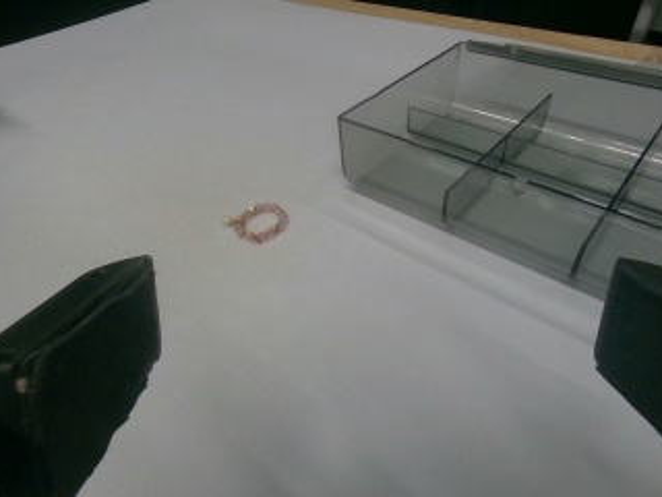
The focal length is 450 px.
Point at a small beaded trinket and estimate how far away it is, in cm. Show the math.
Pixel: (265, 208)
Edge pixels: (236, 233), (283, 212)
Apparent span = √((283 − 236)² + (233 − 212)²) = 51 px
Physical span ≈ 2.7 cm
Distance = focal length × physical span ÷ apparent span = 450 × 2.7 ÷ 51 = 23.8 cm
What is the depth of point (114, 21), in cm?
52.9
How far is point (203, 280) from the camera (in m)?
0.207
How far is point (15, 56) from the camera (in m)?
0.461
